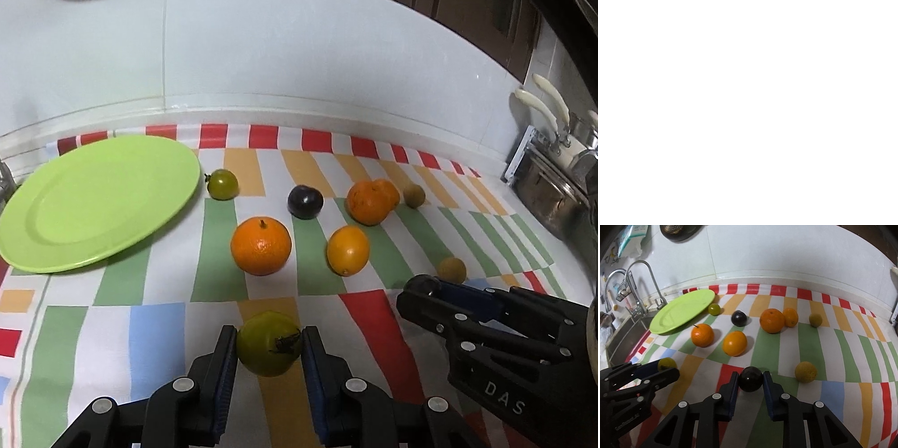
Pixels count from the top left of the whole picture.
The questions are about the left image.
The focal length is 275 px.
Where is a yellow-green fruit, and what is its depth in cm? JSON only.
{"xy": [269, 348], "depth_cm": 10.8}
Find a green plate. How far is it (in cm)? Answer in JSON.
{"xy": [93, 210], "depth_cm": 21.3}
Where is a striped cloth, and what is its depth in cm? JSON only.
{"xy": [102, 331], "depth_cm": 14.5}
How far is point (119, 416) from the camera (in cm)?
6.3
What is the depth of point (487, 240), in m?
0.269
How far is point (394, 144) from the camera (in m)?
0.380
